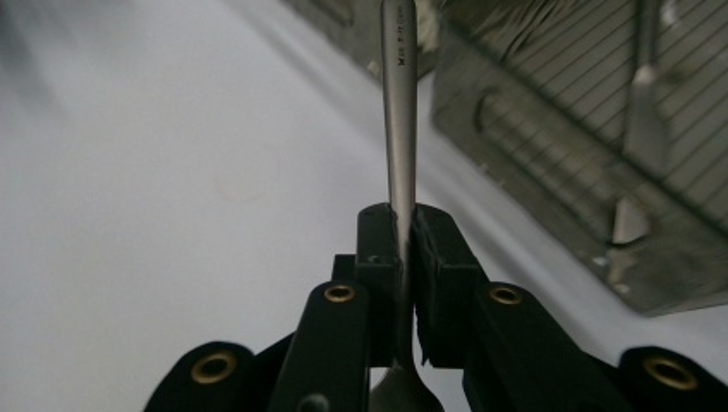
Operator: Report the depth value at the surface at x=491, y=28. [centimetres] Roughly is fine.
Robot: Around 20 cm.
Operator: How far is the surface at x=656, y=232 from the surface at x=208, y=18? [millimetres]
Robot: Around 303 mm.
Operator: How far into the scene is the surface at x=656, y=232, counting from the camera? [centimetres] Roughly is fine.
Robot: Around 13 cm.
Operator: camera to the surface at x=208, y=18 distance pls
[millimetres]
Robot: Around 278 mm.
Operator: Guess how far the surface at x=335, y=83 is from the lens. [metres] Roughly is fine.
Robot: Around 0.24 m.
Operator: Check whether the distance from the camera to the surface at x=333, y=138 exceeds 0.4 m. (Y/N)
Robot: N.
